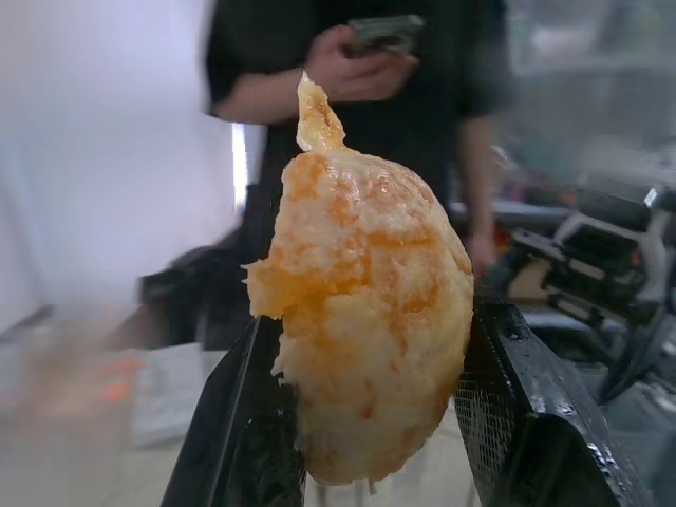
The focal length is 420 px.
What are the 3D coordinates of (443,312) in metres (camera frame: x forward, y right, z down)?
(0.066, 0.017, 0.009)

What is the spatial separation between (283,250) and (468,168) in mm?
856

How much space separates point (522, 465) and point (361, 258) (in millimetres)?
39

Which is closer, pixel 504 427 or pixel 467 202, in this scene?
pixel 504 427

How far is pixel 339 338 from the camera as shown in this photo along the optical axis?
0.063m

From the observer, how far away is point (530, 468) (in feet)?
0.199

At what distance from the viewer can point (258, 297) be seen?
70 millimetres

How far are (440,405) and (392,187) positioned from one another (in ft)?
0.123

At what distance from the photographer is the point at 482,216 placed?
2.855ft

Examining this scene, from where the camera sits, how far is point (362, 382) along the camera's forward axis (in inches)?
2.52

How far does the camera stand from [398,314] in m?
0.064

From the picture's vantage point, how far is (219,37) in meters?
0.747

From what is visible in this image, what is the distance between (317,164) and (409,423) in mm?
46

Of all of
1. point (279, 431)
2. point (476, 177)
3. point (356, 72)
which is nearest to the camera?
point (279, 431)

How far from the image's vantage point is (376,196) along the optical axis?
70mm

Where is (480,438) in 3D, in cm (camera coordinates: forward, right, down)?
(7.0, 2.4, 3.1)

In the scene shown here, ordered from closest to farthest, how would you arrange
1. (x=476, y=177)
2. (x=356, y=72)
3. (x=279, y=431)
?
(x=279, y=431) < (x=356, y=72) < (x=476, y=177)

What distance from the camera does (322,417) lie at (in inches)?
2.54

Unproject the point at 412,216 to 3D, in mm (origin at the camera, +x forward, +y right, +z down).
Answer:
(70, 12, -6)

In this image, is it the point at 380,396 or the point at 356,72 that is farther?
the point at 356,72

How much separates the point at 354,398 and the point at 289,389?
0.010 meters
